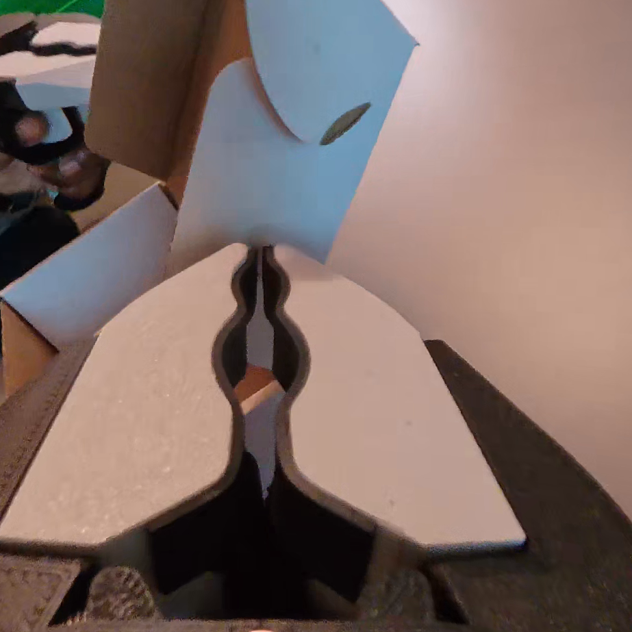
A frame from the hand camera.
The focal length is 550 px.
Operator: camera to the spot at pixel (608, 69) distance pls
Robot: 28.7 centimeters.
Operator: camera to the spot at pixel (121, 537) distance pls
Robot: 6.4 centimeters.
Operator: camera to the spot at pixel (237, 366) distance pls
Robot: 10.3 centimeters.
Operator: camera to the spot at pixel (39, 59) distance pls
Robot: 24.6 centimeters.
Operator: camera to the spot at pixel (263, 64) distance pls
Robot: 11.4 centimeters.
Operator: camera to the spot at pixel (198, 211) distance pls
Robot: 13.3 centimeters.
